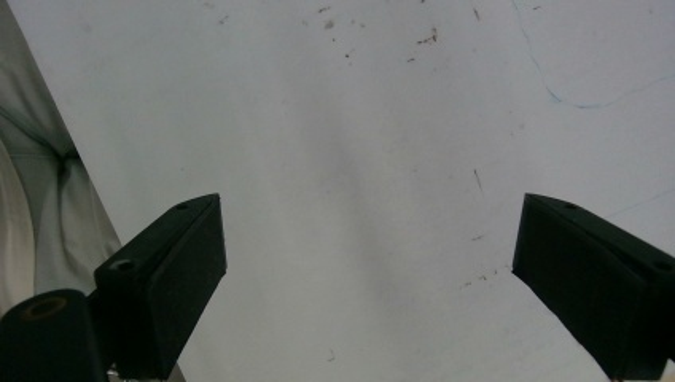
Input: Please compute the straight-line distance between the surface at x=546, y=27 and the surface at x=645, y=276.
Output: Approx. 214mm.
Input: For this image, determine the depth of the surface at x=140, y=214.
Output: Approx. 226mm.
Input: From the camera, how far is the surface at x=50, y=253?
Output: Approx. 325mm.
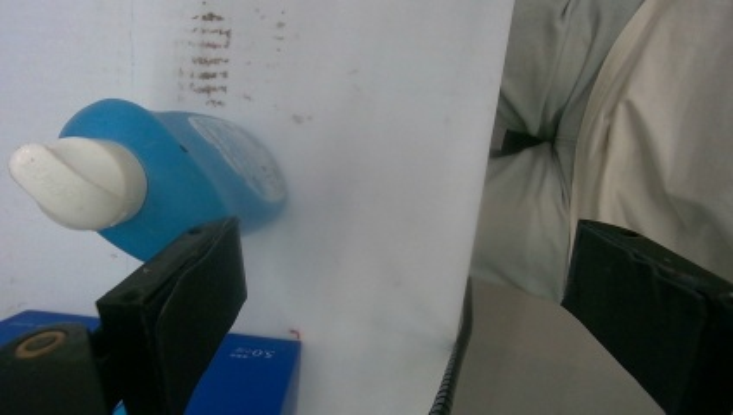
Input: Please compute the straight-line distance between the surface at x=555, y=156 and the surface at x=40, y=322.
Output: Approx. 549mm.
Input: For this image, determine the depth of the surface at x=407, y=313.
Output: Approx. 333mm.
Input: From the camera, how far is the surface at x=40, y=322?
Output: Approx. 308mm.
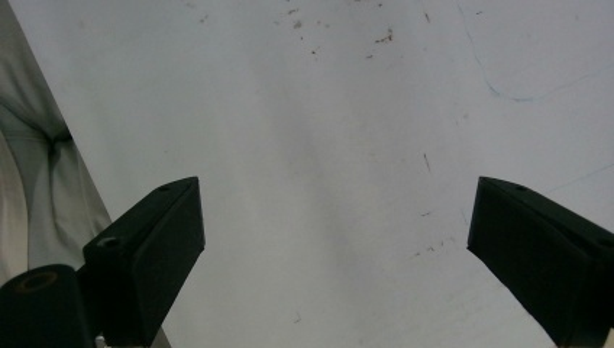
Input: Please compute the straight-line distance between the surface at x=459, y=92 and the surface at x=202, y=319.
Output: Approx. 258mm.
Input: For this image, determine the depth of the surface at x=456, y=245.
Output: Approx. 240mm.
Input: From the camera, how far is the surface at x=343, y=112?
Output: Approx. 230mm.
